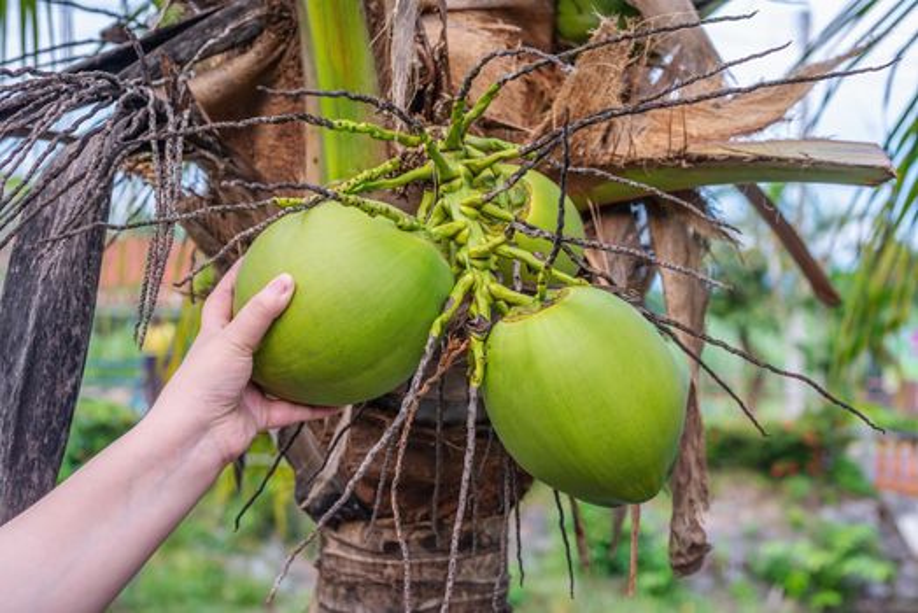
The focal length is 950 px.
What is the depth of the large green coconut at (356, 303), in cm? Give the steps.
Edge pixels: (234, 290), (452, 290)
True span ≈ 20.1 cm
Apparent span = 452 - 234 = 218 px
Depth = focal length × true span / apparent span = 950 × 20.1 / 218 = 87.6 cm
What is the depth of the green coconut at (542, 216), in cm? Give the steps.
Edge pixels: (531, 170), (531, 286)
True span ≈ 12.6 cm
Apparent span = 286 - 170 = 116 px
Depth = focal length × true span / apparent span = 950 × 12.6 / 116 = 103.2 cm
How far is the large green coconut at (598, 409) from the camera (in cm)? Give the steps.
Edge pixels: (584, 285), (584, 501)
True span ≈ 19.5 cm
Apparent span = 501 - 285 = 216 px
Depth = focal length × true span / apparent span = 950 × 19.5 / 216 = 85.8 cm
